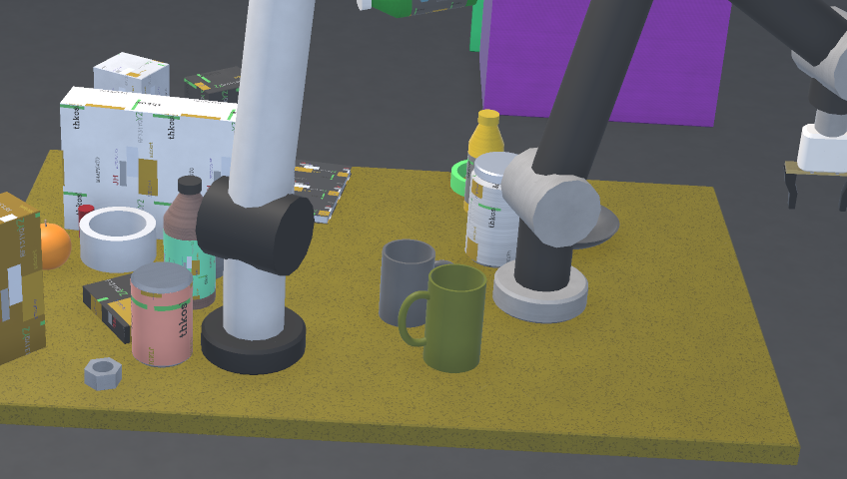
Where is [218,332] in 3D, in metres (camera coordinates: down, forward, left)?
(0.114, 2.113, 0.250)

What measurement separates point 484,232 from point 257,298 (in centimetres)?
40.2

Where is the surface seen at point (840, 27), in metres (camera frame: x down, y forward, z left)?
(-0.269, 2.197, -0.528)

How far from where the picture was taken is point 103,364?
2069 millimetres

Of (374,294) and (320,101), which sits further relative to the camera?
(320,101)

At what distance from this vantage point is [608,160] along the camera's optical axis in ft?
14.781

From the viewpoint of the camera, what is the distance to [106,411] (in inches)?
79.34

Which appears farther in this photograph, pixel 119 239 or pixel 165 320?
pixel 119 239

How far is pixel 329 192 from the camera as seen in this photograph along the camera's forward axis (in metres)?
2.526

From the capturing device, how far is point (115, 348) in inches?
83.94

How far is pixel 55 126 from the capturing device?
4483mm

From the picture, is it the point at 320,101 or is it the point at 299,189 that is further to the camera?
the point at 320,101

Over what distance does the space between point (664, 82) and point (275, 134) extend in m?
2.811

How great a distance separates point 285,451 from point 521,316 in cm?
111.4

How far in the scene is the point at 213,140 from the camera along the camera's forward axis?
2312 mm

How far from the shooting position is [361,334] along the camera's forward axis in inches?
86.51

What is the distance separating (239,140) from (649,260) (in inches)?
26.94
